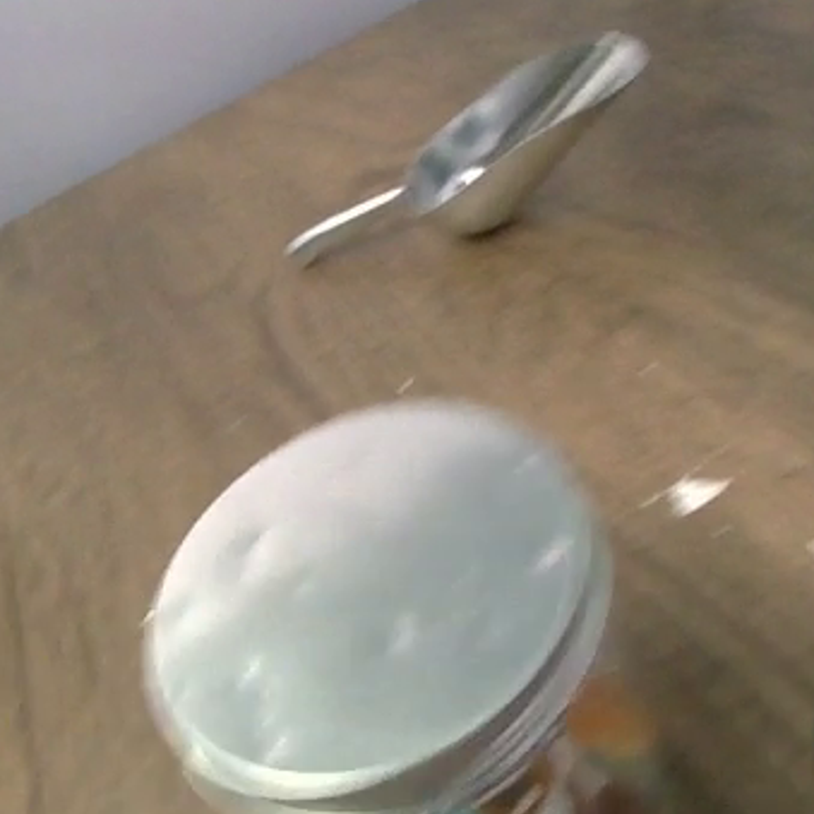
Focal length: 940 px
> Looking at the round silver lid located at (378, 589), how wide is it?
3.3 inches.
